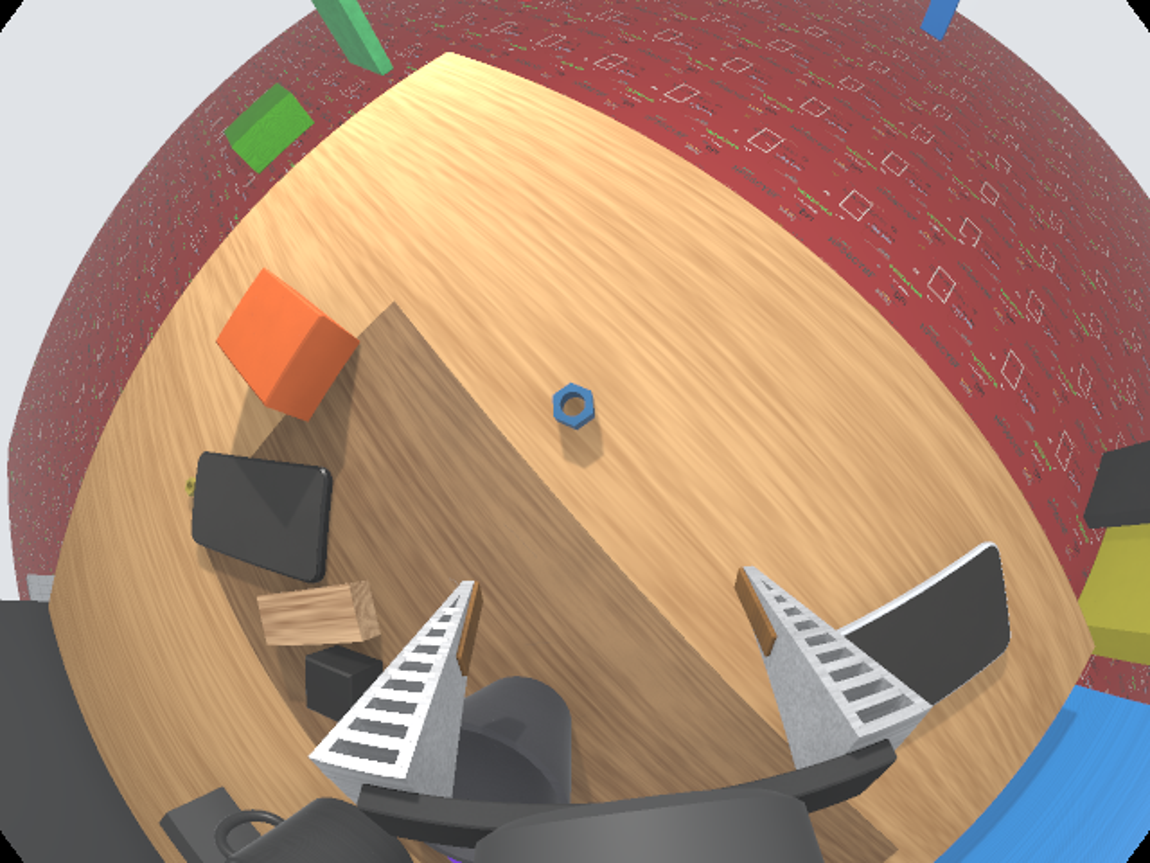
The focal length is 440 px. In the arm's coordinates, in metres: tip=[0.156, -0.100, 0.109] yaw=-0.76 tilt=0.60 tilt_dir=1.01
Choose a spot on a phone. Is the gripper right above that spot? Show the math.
Phone: at (940, 626)
Spot straight below the gripper: (619, 563)
Gap right in the image ≈ 0.176 m
Gap up in the image ≈ -0.055 m
Image right, in the arm's axes = (cos(yaw), sin(yaw)) = (cos(-0.76), sin(-0.76)) = (0.725, -0.689)
Image up, in the arm's axes = (-sin(yaw), cos(yaw)) = (0.689, 0.725)
Move = gap right * image right + gap up * image up = 0.176 * (0.725, -0.689) + (-0.055) * (0.689, 0.725) = (0.090, -0.161) m
Goal = tip + move = (0.156, -0.100) + (0.090, -0.161) = (0.246, -0.261) m
Distance to move = sqrt(0.090^2 + (-0.161)^2) = 0.184 m
Lined up (within 0.02 m)? 0.184 >= 0.02, so no
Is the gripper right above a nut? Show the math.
Nut: at (565, 398)
Spot straight below the gripper: (619, 563)
Gap right in the image ≈ -0.023 m
Gap up in the image ≈ 0.083 m
Image right, in the arm's axes = (cos(yaw), sin(yaw)) = (cos(-0.76), sin(-0.76)) = (0.725, -0.689)
Image up, in the arm's axes = (-sin(yaw), cos(yaw)) = (0.689, 0.725)
Move = gap right * image right + gap up * image up = -0.023 * (0.725, -0.689) + 0.083 * (0.689, 0.725) = (0.041, 0.076) m
Goal = tip + move = (0.156, -0.100) + (0.041, 0.076) = (0.197, -0.024) m
Distance to move = sqrt(0.041^2 + 0.076^2) = 0.086 m
Lined up (within 0.02 m)? 0.086 >= 0.02, so no
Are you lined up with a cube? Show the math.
Cube: at (338, 680)
Spot straight below the gripper: (619, 563)
Gap right in the image ≈ -0.140 m
Gap up in the image ≈ -0.062 m
Image right, in the arm's axes = (cos(yaw), sin(yaw)) = (cos(-0.76), sin(-0.76)) = (0.725, -0.689)
Image up, in the arm's axes = (-sin(yaw), cos(yaw)) = (0.689, 0.725)
Move = gap right * image right + gap up * image up = -0.140 * (0.725, -0.689) + (-0.062) * (0.689, 0.725) = (-0.144, 0.052) m
Goal = tip + move = (0.156, -0.100) + (-0.144, 0.052) = (0.012, -0.048) m
Distance to move = sqrt((-0.144)^2 + 0.052^2) = 0.153 m
Lined up (within 0.02 m)? 0.153 >= 0.02, so no
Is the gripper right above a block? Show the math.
Block: at (318, 615)
Spot straight below the gripper: (619, 563)
Gap right in the image ≈ -0.161 m
Gap up in the image ≈ -0.032 m
Image right, in the arm's axes = (cos(yaw), sin(yaw)) = (cos(-0.76), sin(-0.76)) = (0.725, -0.689)
Image up, in the arm's axes = (-sin(yaw), cos(yaw)) = (0.689, 0.725)
Move = gap right * image right + gap up * image up = -0.161 * (0.725, -0.689) + (-0.032) * (0.689, 0.725) = (-0.139, 0.088) m
Goal = tip + move = (0.156, -0.100) + (-0.139, 0.088) = (0.017, -0.012) m
Distance to move = sqrt((-0.139)^2 + 0.088^2) = 0.165 m
Lined up (within 0.02 m)? 0.165 >= 0.02, so no
